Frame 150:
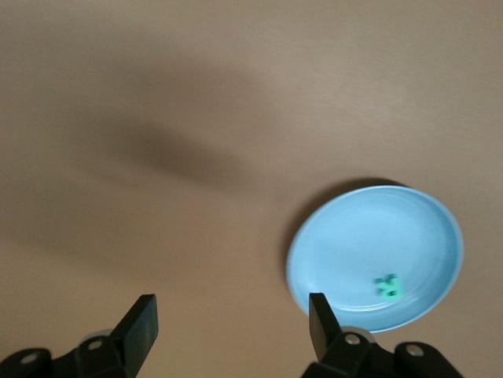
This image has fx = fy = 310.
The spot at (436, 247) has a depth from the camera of 355 millimeters.
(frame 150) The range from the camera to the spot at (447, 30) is 289 millimeters.
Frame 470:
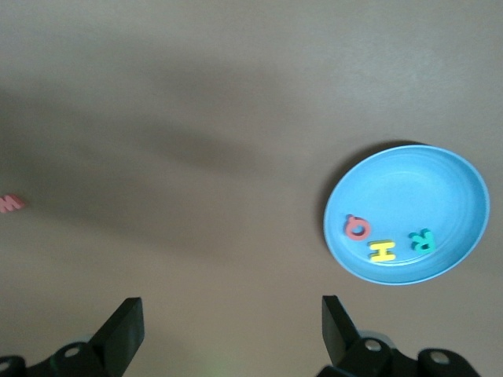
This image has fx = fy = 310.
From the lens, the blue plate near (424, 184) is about 380 millimeters away.
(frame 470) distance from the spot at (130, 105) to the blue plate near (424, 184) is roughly 384 millimeters
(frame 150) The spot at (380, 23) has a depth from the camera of 286 millimeters.
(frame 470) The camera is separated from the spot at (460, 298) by 443 millimeters.
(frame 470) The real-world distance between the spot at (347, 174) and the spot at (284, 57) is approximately 155 millimeters.
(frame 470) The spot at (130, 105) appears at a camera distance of 384 millimeters.
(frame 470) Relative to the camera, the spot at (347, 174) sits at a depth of 364 millimeters.
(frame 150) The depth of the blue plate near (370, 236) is 355 millimeters.
